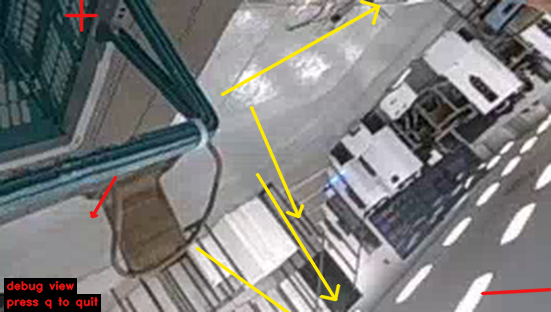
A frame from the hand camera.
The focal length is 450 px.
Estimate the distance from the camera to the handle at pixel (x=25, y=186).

0.19 m.

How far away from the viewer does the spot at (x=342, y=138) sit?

6.96 m.

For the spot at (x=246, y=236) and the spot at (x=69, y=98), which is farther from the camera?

The spot at (x=246, y=236).

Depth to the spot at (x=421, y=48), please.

5.60 m.

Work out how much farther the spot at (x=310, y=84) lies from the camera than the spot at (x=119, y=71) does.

3.38 m.

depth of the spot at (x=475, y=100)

5.59 m.

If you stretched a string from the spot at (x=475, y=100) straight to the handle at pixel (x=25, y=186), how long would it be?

5.98 m.

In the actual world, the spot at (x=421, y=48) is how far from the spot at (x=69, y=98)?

5.73 m.

